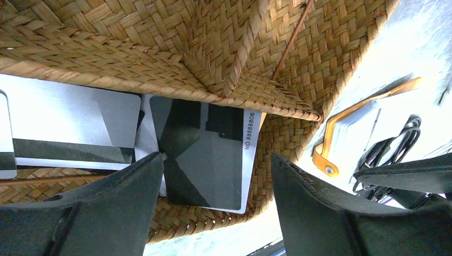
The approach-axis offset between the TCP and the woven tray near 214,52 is 19 mm.
